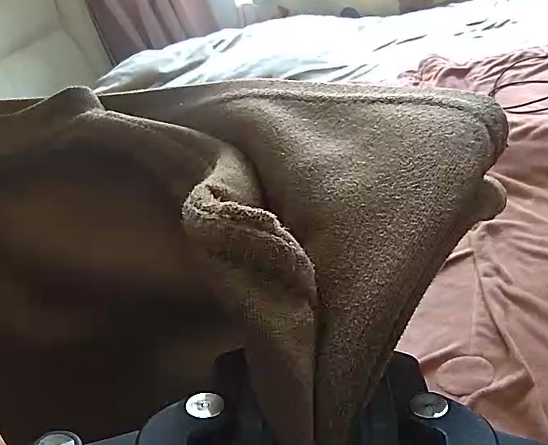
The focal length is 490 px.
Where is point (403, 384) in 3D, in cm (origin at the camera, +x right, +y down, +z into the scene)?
(2.5, 3.2, 9.4)

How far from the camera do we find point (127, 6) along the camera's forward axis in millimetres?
1877

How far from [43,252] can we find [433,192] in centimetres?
12.7

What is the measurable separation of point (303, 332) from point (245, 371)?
0.02 metres

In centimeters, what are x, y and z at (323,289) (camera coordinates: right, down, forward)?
(0.9, 1.3, 9.9)

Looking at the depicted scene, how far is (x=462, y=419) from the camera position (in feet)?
0.26

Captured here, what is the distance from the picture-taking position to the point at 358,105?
131 mm

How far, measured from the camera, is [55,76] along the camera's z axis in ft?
5.80

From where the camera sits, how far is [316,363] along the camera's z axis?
0.09 m

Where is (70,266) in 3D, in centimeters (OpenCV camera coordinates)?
(-6.7, 1.5, 15.9)

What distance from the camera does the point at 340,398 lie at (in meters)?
0.09

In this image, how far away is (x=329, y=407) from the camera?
8.9cm

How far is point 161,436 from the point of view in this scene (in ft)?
0.27

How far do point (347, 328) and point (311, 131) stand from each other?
0.06m

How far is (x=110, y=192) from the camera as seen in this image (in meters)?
0.15

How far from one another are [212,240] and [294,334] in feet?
0.08

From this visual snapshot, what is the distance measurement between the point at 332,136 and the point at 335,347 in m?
0.06

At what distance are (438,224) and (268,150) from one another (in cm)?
4.9
